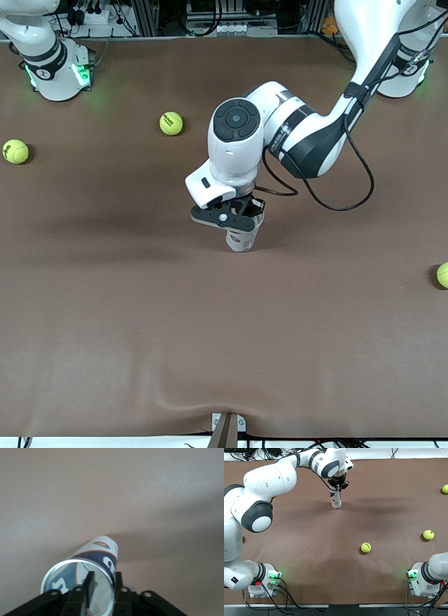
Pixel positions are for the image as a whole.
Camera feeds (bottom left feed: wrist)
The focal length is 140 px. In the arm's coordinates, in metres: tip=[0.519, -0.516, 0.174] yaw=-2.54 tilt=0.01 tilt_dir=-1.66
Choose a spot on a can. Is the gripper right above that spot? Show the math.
Can: at (99, 552)
Going straight down, the gripper lands at: (105, 575)
Gap right in the image ≈ -0.007 m
Gap up in the image ≈ 0.034 m
Image right, in the arm's axes = (cos(yaw), sin(yaw)) = (cos(-2.54), sin(-2.54)) = (-0.824, -0.566)
Image up, in the arm's axes = (-sin(yaw), cos(yaw)) = (0.566, -0.824)
Move = gap right · image right + gap up · image up = -0.007 · (-0.824, -0.566) + 0.034 · (0.566, -0.824) = (0.025, -0.024) m
New position = tip + move = (0.519, -0.516) + (0.025, -0.024) = (0.544, -0.540) m
Length of the move = √(0.025² + (-0.024)²) = 0.035 m
Lined up (within 0.02 m)? 0.035 ≥ 0.02, so no
